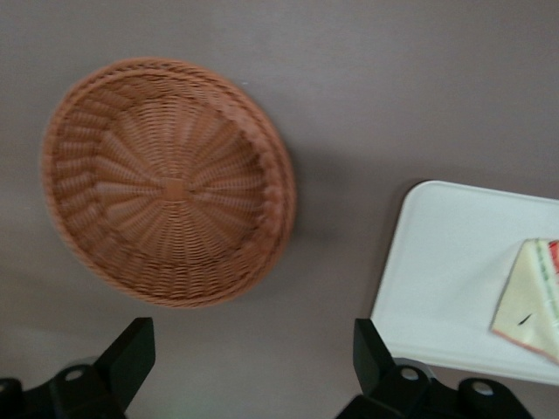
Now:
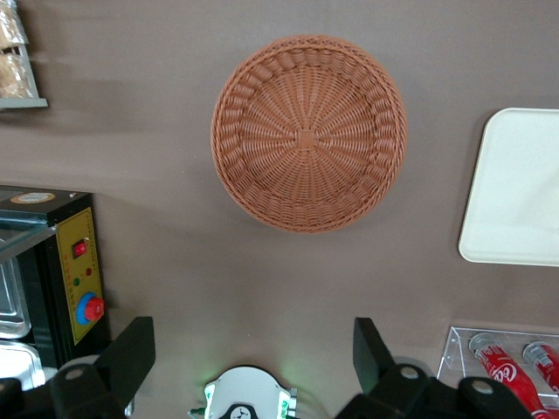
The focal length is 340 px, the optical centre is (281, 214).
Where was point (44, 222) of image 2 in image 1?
out of view
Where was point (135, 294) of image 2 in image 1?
out of view
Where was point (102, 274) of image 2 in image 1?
out of view
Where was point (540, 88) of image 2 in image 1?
[473, 161]
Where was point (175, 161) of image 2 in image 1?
[16, 194]
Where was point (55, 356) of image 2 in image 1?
out of view
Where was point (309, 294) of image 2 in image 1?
[186, 369]
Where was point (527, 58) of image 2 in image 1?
[459, 121]
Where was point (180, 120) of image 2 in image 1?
[20, 144]
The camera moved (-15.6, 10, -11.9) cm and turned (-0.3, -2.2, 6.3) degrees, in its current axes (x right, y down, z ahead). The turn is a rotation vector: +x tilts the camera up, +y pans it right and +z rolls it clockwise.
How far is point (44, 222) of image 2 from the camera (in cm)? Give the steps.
Same point in image 1: out of view, so can't triangulate
Depth by eye ≈ 50.2 cm
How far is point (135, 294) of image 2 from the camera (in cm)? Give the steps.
Same point in image 1: out of view, so can't triangulate
Depth by eye ≈ 68.3 cm
